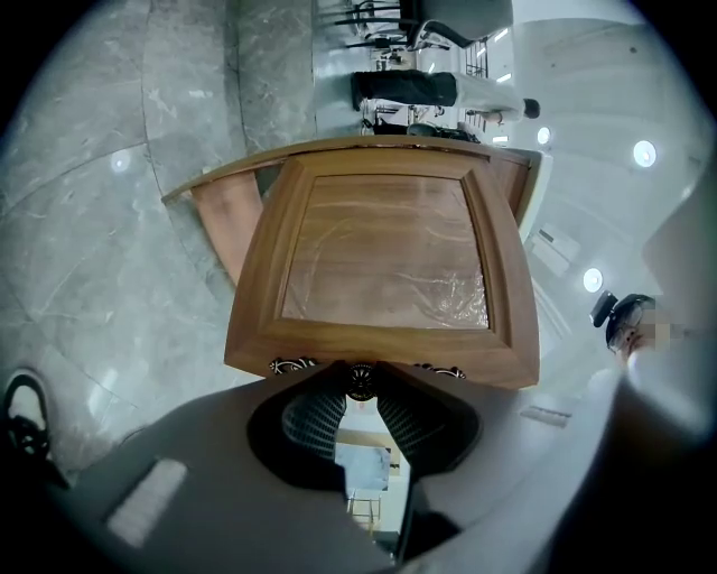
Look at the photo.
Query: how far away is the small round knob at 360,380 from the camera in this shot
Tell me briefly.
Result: Looks like 3.8 inches.
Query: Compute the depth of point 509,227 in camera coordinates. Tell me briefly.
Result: Close to 5.0 inches.
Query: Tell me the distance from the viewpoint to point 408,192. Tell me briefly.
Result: About 5.9 inches from the camera.
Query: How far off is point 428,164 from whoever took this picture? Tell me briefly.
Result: Approximately 6.0 inches.
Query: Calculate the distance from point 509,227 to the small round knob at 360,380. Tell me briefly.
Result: Close to 7.3 inches.
